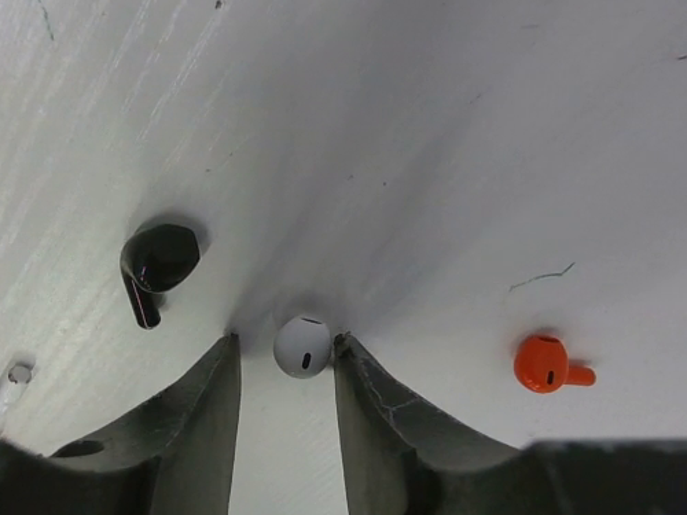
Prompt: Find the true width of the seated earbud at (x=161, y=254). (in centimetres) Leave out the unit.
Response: 1.4

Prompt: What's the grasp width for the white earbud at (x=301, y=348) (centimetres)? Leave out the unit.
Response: 1.5

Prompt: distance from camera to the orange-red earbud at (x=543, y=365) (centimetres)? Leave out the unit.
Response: 15.3

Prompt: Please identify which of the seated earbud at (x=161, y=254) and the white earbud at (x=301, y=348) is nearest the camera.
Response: seated earbud

